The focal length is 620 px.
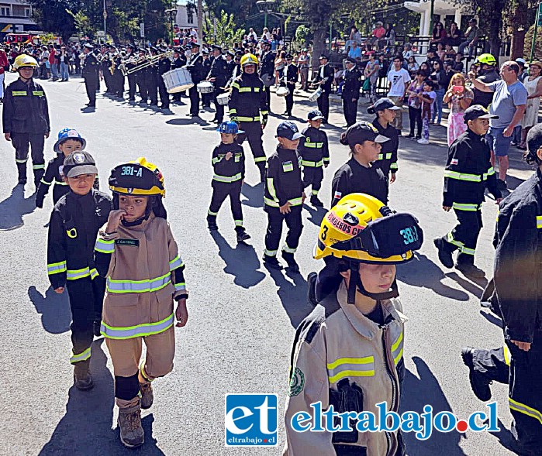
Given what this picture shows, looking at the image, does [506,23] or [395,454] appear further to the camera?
[506,23]

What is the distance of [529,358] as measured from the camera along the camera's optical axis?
3.72m

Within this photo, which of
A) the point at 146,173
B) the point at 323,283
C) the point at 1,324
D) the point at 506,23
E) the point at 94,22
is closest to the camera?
the point at 323,283

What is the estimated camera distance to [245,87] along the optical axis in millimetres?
11180

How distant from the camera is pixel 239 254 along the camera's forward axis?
7.90 m

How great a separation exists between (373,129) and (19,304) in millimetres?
4027

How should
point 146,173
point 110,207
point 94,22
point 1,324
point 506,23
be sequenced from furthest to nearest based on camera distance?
point 94,22, point 506,23, point 1,324, point 110,207, point 146,173

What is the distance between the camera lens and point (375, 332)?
2641mm

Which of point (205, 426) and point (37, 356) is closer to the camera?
point (205, 426)

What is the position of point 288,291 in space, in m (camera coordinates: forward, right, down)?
(6.80, 0.20, 0.70)

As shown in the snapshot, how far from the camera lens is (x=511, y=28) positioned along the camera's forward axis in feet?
76.2

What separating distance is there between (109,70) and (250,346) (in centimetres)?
2260

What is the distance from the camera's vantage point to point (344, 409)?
256 cm

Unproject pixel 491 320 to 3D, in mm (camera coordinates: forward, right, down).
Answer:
(6070, 2172, 915)

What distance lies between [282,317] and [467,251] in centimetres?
244

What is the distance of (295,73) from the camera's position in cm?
2025

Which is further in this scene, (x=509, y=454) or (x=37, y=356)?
(x=37, y=356)

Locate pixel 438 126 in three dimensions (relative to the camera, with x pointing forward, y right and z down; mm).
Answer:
(17688, 4797, -2909)

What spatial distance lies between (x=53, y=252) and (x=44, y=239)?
159 inches

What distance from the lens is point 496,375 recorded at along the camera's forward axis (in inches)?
164

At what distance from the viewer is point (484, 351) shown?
4.39 m

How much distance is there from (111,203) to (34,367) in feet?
5.13

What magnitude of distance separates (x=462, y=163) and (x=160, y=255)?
4046 millimetres
